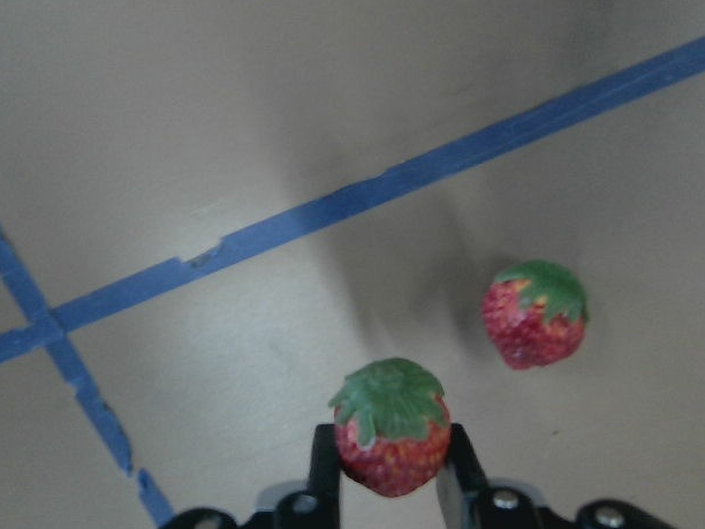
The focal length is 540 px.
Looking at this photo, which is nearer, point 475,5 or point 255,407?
point 475,5

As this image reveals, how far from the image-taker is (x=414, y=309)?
0.185 meters

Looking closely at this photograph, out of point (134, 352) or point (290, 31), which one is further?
point (134, 352)

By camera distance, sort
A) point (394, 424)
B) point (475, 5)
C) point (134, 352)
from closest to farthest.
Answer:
point (394, 424), point (475, 5), point (134, 352)

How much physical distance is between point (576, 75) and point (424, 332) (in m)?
0.096

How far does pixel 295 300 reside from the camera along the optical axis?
18.4cm

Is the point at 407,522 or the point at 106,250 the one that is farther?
the point at 407,522

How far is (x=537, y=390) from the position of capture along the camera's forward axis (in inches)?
7.60

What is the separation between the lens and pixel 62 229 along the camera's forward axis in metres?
0.176

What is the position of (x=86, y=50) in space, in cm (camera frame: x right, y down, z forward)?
(-8.1, -6.5, 16.2)

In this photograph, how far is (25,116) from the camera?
16.7cm

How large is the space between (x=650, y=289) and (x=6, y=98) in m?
0.220

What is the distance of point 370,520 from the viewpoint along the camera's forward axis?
207 millimetres

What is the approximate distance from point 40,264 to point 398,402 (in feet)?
0.429

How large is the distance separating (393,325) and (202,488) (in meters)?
0.098

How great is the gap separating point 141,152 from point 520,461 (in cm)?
17.3

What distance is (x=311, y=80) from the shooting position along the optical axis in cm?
16.5

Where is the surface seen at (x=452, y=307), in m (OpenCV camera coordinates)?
(0.034, 0.015, 0.185)

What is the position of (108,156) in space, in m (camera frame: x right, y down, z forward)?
(-0.078, -0.035, 0.170)

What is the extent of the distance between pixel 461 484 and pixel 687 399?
12.0cm

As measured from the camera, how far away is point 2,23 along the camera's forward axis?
15.9 centimetres

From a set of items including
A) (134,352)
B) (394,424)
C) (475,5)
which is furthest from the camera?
(134,352)

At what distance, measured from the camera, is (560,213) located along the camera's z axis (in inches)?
6.95
